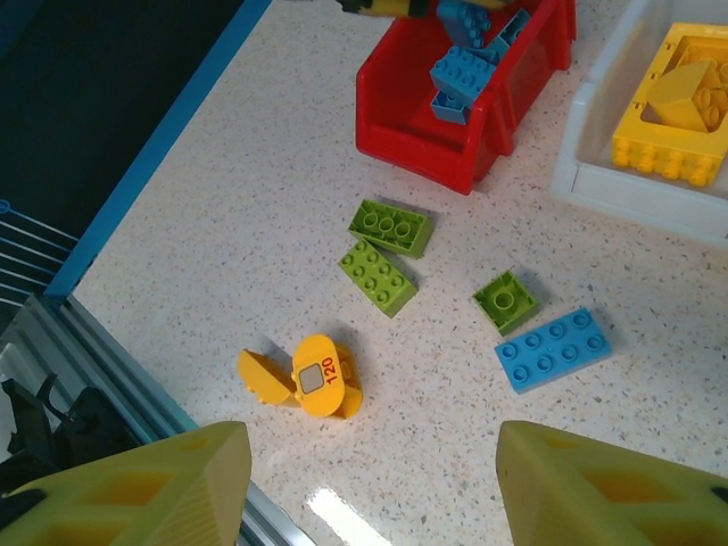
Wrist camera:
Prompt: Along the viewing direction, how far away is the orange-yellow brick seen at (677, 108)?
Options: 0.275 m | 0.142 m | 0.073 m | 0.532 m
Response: 0.275 m

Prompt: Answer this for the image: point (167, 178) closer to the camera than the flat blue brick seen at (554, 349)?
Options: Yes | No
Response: No

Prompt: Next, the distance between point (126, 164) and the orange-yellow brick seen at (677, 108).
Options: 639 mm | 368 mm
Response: 639 mm

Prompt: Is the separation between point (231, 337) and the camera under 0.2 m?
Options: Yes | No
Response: No

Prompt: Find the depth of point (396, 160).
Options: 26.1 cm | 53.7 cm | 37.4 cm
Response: 37.4 cm

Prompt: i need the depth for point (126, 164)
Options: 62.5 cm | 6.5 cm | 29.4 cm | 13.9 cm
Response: 62.5 cm

